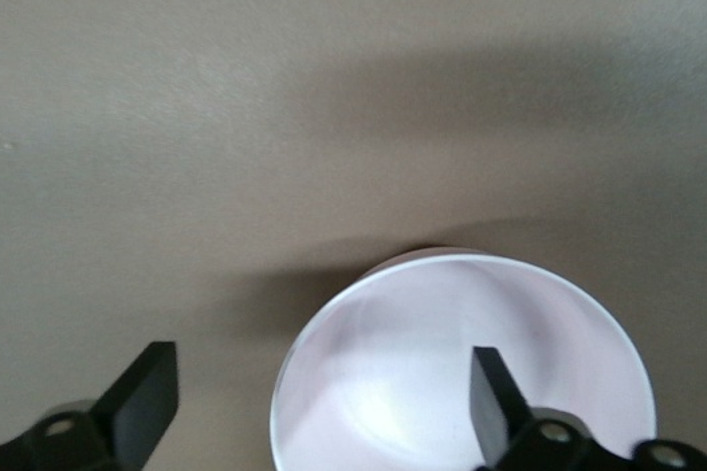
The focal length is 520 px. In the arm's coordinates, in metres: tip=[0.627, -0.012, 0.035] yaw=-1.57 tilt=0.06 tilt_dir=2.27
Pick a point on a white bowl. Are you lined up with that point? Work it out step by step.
White bowl: at (369, 420)
Going straight down, the gripper lands at: (332, 339)
Offset right in the image ≈ 0.014 m
Offset up in the image ≈ -0.034 m
Image right, in the arm's axes = (cos(yaw), sin(yaw)) = (cos(-1.57), sin(-1.57)) = (0.001, -1.000)
Image up, in the arm's axes = (-sin(yaw), cos(yaw)) = (1.000, 0.001)
Move = offset right × image right + offset up × image up = 0.014 × (0.001, -1.000) + (-0.034) × (1.000, 0.001) = (-0.034, -0.014) m
Target = tip + move = (0.627, -0.012) + (-0.034, -0.014) = (0.593, -0.026) m
Distance to move = √((-0.034)² + (-0.014)²) = 0.037 m
Lined up (within 0.02 m)? 0.037 ≥ 0.02, so no
